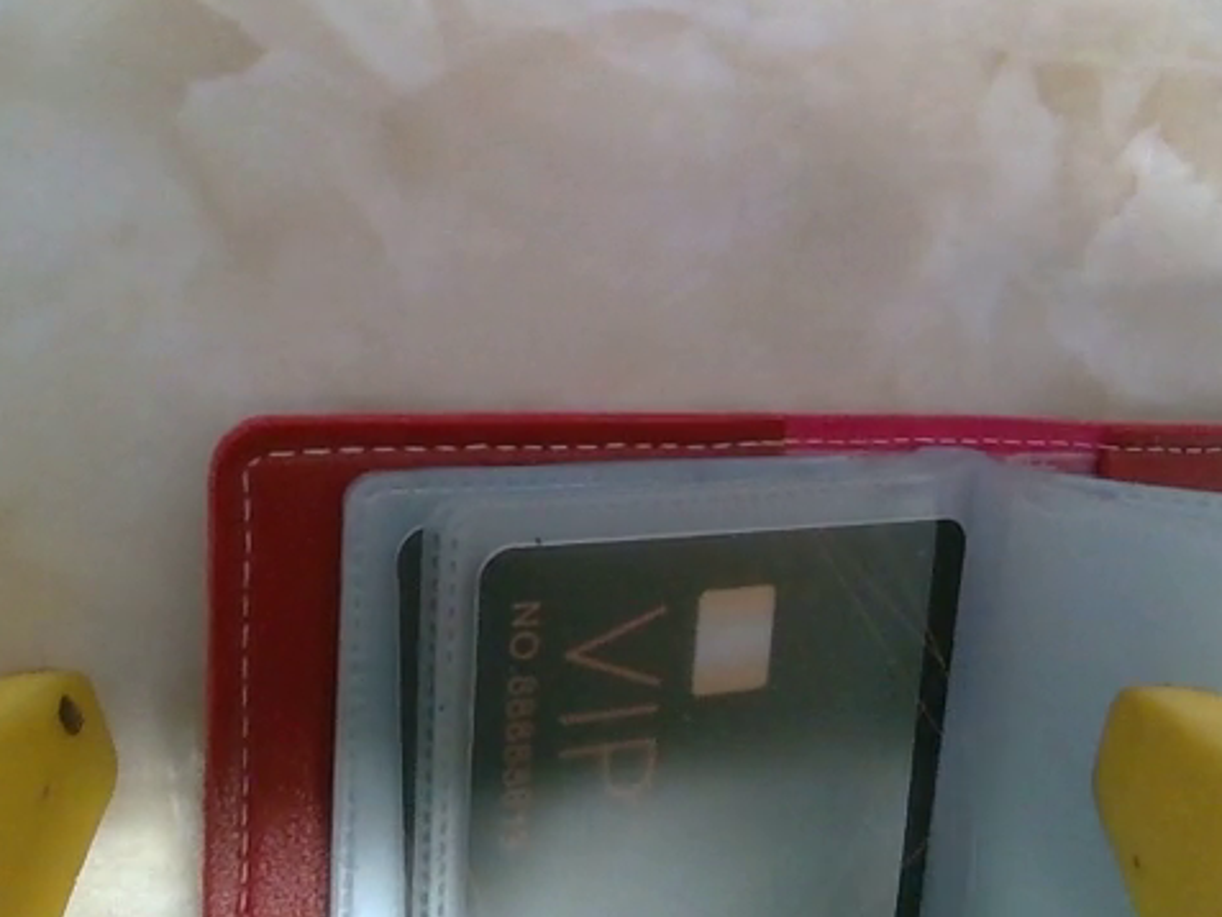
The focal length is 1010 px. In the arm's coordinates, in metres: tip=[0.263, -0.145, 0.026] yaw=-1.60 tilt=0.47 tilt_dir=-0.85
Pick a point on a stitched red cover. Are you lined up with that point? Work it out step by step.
Stitched red cover: at (285, 470)
Spot straight below the gripper: (564, 684)
Offset right in the picture ≈ -0.027 m
Offset up in the picture ≈ 0.023 m
Picture right, in the arm's axes = (cos(yaw), sin(yaw)) = (cos(-1.60), sin(-1.60)) = (-0.029, -1.000)
Picture up, in the arm's axes = (-sin(yaw), cos(yaw)) = (1.000, -0.029)
Move = offset right × picture right + offset up × picture up = -0.027 × (-0.029, -1.000) + 0.023 × (1.000, -0.029) = (0.024, 0.026) m
Goal = tip + move = (0.263, -0.145) + (0.024, 0.026) = (0.287, -0.119) m
Distance to move = √(0.024² + 0.026²) = 0.035 m
Lined up (within 0.02 m)? 0.035 ≥ 0.02, so no
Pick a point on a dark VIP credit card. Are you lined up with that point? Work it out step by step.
Dark VIP credit card: at (705, 718)
Spot straight below the gripper: (564, 684)
Offset right in the picture ≈ 0.016 m
Offset up in the picture ≈ -0.007 m
Picture right, in the arm's axes = (cos(yaw), sin(yaw)) = (cos(-1.60), sin(-1.60)) = (-0.029, -1.000)
Picture up, in the arm's axes = (-sin(yaw), cos(yaw)) = (1.000, -0.029)
Move = offset right × picture right + offset up × picture up = 0.016 × (-0.029, -1.000) + (-0.007) × (1.000, -0.029) = (-0.007, -0.016) m
Goal = tip + move = (0.263, -0.145) + (-0.007, -0.016) = (0.256, -0.161) m
Distance to move = √((-0.007)² + (-0.016)²) = 0.017 m
Lined up (within 0.02 m)? 0.017 < 0.02, so yes
